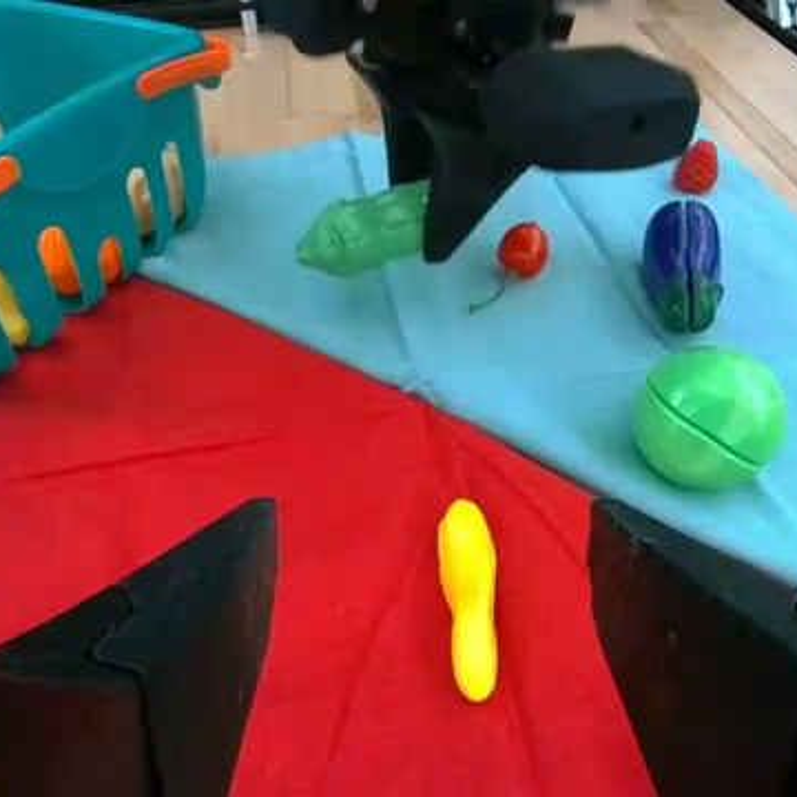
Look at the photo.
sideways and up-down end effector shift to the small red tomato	Right by 6.0 cm; up by 0.9 cm
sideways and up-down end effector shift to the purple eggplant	Right by 12.5 cm; up by 1.2 cm
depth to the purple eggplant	31.2 cm
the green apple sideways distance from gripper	Right by 10.0 cm
